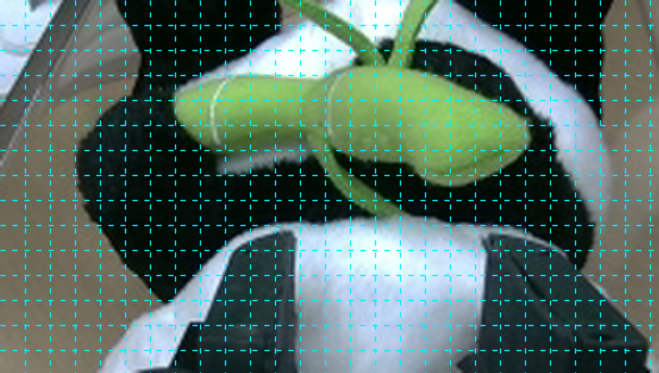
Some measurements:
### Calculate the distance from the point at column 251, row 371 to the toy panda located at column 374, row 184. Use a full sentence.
The point at column 251, row 371 and the toy panda located at column 374, row 184 are 3.1 inches apart.

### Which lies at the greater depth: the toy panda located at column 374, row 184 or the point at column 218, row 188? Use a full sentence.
Of the pair the toy panda located at column 374, row 184 and the point at column 218, row 188, the one farther out is the point at column 218, row 188.

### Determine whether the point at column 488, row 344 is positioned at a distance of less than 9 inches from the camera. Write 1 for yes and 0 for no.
1

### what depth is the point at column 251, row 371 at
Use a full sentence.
The camera depth at the point at column 251, row 371 is 2.8 inches.

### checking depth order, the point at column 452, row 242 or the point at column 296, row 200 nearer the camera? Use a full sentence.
Comparing how far the point at column 452, row 242 and the point at column 296, row 200 are from the camera, the nearer is the point at column 452, row 242.

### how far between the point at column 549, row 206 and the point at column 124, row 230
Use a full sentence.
The actual distance between the point at column 549, row 206 and the point at column 124, row 230 is close to 4.3 inches.

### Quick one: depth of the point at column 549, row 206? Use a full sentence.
The point at column 549, row 206 is at a depth of 6.2 inches.

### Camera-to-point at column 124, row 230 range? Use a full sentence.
Relative to the camera, the point at column 124, row 230 sits at a depth of 6.9 inches.

